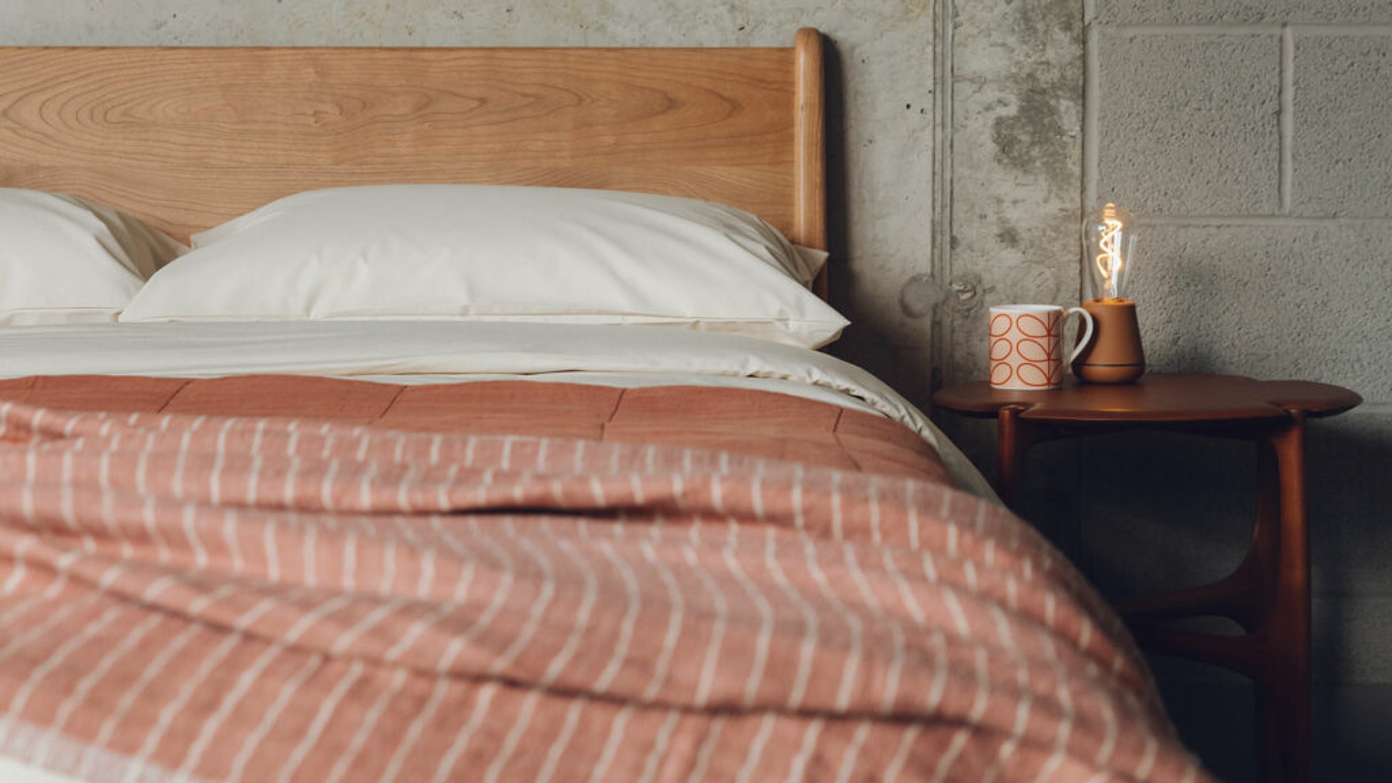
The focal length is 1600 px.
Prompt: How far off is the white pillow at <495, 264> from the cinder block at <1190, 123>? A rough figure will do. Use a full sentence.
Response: The segment joining the cinder block at <1190, 123> and the white pillow at <495, 264> has a length of 0.8m.

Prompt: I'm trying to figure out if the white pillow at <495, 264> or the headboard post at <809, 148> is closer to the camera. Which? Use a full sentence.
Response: Looking at the white pillow at <495, 264> and the headboard post at <809, 148>, the camera sits closer to the white pillow.

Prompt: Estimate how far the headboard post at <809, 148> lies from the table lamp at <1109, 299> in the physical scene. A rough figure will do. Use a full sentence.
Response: The direct distance between the table lamp at <1109, 299> and the headboard post at <809, 148> works out to 0.4m.

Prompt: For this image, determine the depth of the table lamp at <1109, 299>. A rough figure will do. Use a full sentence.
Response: The table lamp at <1109, 299> is at a depth of 1.8m.

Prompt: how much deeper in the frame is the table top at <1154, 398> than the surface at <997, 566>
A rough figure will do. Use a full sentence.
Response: Behind the surface at <997, 566>, at a greater camera distance, sits the table top at <1154, 398>, by 0.7m.

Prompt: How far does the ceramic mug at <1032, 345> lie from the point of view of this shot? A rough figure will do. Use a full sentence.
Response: The ceramic mug at <1032, 345> is at a depth of 1.7m.

